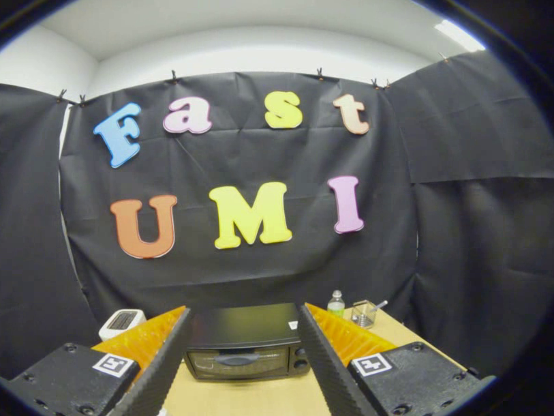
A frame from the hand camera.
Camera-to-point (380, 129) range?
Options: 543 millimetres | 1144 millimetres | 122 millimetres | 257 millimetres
1144 millimetres
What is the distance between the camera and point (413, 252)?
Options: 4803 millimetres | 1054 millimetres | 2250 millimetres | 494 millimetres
1054 millimetres
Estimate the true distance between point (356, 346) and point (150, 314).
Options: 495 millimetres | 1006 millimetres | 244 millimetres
1006 millimetres
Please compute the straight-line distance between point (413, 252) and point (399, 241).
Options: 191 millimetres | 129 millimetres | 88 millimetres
129 millimetres
